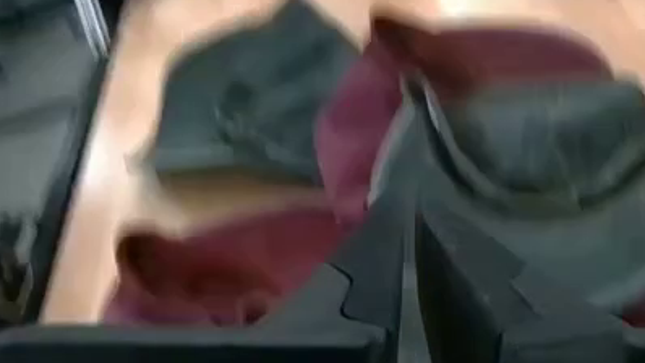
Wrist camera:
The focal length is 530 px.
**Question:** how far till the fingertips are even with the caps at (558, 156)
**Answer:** The caps at (558, 156): 7.4 inches.

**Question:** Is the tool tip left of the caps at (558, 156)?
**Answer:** yes

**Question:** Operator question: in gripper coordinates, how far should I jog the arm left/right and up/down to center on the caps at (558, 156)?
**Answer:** It's 4.1 inches to the right and 2.5 inches down.

